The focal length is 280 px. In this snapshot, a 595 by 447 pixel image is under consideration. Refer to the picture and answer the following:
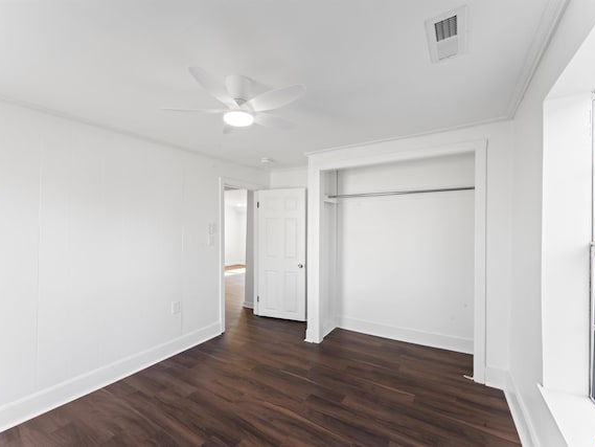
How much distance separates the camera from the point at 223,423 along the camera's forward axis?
81.5 inches

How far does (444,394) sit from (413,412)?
0.45 metres

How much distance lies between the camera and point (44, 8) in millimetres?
1184

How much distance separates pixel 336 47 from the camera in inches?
58.1

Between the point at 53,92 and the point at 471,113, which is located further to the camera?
the point at 471,113

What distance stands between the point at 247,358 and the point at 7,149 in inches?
110

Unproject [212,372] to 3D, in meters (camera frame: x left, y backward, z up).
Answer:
(0.85, -2.78, -1.48)

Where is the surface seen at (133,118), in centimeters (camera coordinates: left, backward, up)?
(144, -241, 91)

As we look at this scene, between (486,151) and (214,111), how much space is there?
244 cm

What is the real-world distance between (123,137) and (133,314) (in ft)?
5.86

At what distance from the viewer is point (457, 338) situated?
3.33 meters

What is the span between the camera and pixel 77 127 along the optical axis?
240 cm

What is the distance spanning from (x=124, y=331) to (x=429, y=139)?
362 cm

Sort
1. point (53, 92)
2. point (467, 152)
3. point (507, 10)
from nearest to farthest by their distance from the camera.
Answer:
point (507, 10) → point (53, 92) → point (467, 152)

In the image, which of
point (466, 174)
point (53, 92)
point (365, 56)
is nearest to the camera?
point (365, 56)

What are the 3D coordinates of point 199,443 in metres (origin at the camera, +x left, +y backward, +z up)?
(0.67, -1.88, -1.49)

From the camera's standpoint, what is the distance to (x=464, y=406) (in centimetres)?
231

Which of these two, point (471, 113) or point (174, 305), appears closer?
point (471, 113)

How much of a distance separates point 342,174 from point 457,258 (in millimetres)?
1805

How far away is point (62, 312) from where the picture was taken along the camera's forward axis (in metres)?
2.30

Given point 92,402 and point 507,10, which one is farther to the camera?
point 92,402

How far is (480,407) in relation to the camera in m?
2.30

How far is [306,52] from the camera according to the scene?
4.97ft
